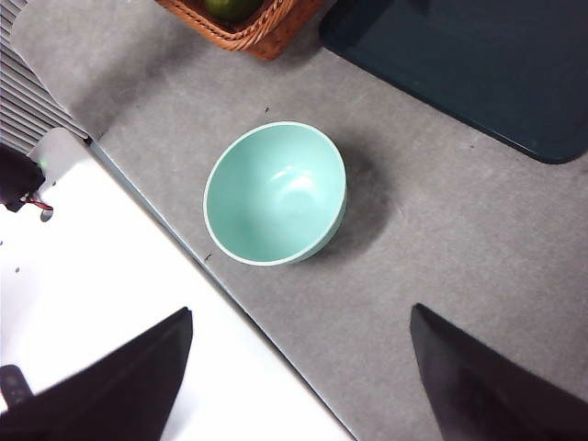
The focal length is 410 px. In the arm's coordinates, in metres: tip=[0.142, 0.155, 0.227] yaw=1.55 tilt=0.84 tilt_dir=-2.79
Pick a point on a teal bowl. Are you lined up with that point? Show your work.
Teal bowl: at (276, 193)
Where the gripper would land, going straight down: (407, 363)
Gap right in the picture ≈ -0.101 m
Gap up in the picture ≈ 0.147 m
Picture right, in the arm's axes = (cos(yaw), sin(yaw)) = (cos(1.55), sin(1.55)) = (0.021, 1.000)
Picture up, in the arm's axes = (-sin(yaw), cos(yaw)) = (-1.000, 0.021)
Move = gap right × picture right + gap up × picture up = -0.101 × (0.021, 1.000) + 0.147 × (-1.000, 0.021) = (-0.149, -0.098) m
New position = tip + move = (0.142, 0.155) + (-0.149, -0.098) = (-0.007, 0.057) m
Distance to move = √((-0.149)² + (-0.098)²) = 0.178 m
Lined up (within 0.02 m)? 0.178 ≥ 0.02, so no
